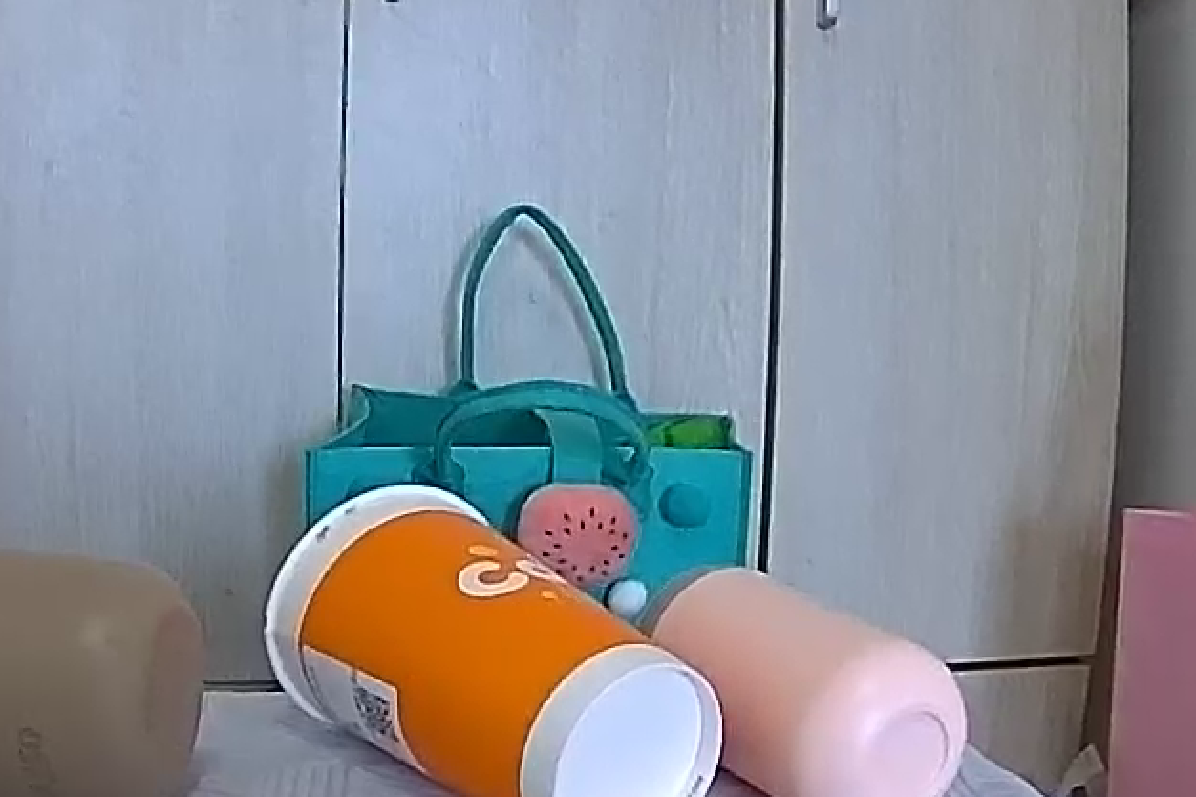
(1) From the camera's view, to reach the teal bag at pixel (532, 459), which way must the pink cup at pixel (818, 708) travel horizontally?
Options: right | left
Solution: left
(2) quick one: does the orange cup at pixel (493, 679) move right or left to get to the pink cup at pixel (818, 708)?
Options: left | right
Solution: right
(3) The teal bag at pixel (532, 459) is where the orange cup at pixel (493, 679) needs to go. Does it have to move closer to the camera or farther from the camera?
Options: farther | closer
Solution: farther
